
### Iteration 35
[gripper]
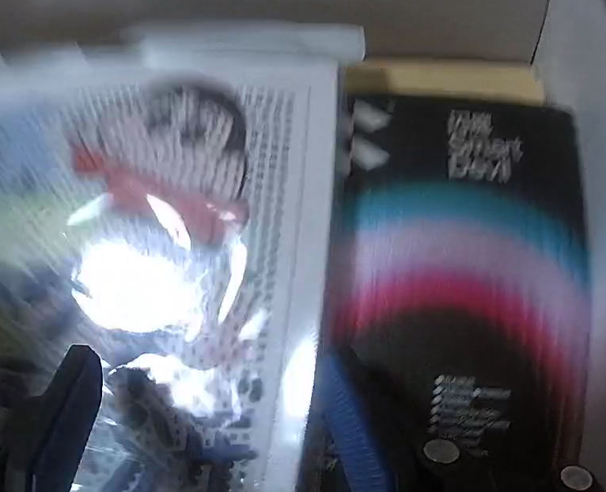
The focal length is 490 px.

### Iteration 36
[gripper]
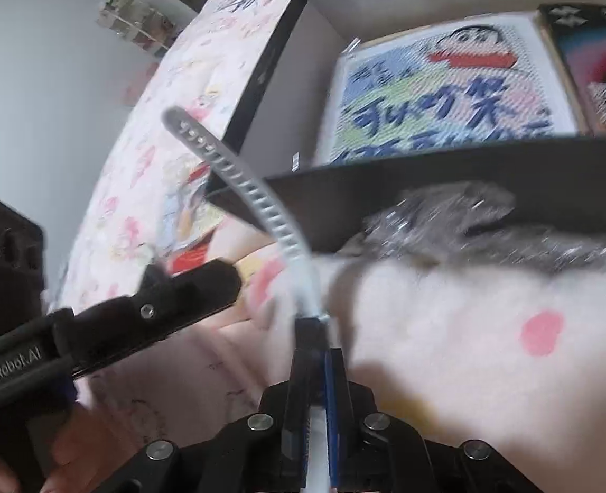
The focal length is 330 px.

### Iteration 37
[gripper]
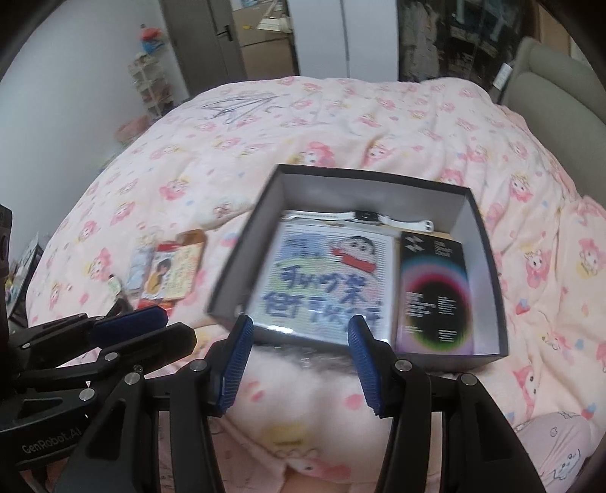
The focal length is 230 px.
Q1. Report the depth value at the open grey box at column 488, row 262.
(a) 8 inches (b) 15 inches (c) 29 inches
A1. a

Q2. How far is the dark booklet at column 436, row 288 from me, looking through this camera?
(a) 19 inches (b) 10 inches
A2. b

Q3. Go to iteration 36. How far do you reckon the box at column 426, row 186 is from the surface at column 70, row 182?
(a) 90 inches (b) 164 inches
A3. a

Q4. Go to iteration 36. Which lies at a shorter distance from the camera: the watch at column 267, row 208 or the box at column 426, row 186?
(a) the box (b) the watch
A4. a

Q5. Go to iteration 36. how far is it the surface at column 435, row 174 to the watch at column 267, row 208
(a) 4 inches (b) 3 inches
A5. b

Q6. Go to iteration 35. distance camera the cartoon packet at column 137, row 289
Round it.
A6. 5 inches

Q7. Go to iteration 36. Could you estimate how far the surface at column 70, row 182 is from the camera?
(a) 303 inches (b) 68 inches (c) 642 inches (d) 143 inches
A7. b

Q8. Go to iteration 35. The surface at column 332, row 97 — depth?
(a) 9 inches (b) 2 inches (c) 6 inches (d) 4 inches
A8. c

